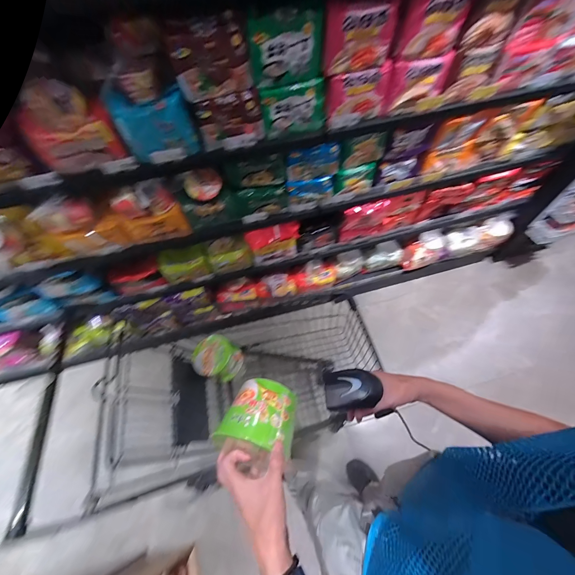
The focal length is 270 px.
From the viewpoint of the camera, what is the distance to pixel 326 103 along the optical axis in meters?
0.77

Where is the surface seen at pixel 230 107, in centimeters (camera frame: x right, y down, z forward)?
(-14.8, -47.0, 70.4)

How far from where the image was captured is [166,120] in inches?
27.10

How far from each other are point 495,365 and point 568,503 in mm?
1458

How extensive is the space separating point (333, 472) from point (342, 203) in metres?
1.21

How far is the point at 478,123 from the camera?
900 millimetres

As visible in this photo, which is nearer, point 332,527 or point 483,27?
point 332,527

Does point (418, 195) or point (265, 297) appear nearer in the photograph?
point (418, 195)

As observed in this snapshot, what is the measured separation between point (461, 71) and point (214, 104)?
70.4 centimetres

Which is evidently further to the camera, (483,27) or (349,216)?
(349,216)

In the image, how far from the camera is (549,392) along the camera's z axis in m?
1.24

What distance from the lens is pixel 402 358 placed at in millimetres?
1446

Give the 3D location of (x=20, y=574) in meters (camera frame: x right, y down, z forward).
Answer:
(-1.163, 1.249, 1.174)

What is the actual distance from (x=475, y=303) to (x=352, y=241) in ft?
3.03

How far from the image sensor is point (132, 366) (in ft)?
2.39

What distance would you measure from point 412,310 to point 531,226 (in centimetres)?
76.0

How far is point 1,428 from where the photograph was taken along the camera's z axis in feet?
4.56

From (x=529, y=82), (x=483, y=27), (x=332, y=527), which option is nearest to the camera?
(x=332, y=527)

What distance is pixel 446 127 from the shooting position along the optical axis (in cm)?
89.2

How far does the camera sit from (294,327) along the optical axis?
107.5cm

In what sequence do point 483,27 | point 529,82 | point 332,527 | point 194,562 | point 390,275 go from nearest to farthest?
point 332,527, point 483,27, point 529,82, point 194,562, point 390,275

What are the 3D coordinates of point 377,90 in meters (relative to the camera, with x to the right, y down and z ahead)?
(0.258, -0.565, 0.772)

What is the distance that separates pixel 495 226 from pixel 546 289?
0.52 metres
